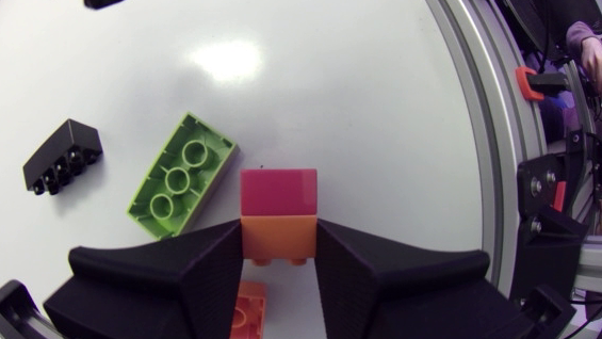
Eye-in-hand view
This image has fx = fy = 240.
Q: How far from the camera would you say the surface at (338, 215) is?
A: 13.7 cm.
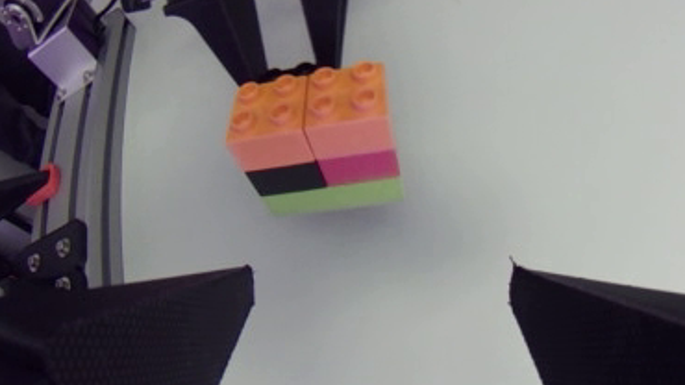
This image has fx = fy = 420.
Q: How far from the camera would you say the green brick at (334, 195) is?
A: 18.2 cm.
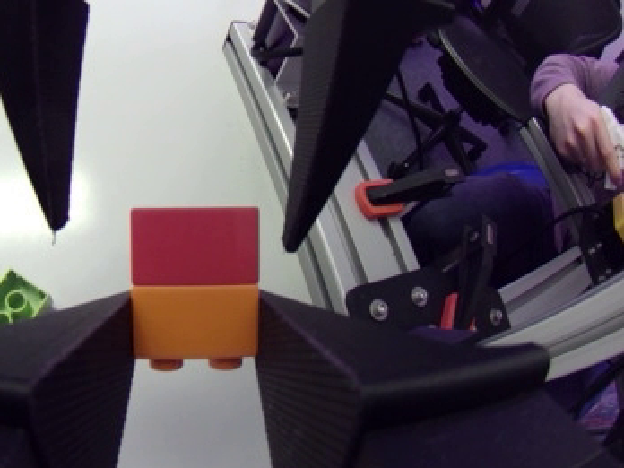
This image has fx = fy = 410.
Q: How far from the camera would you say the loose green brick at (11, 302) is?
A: 18.9 cm.
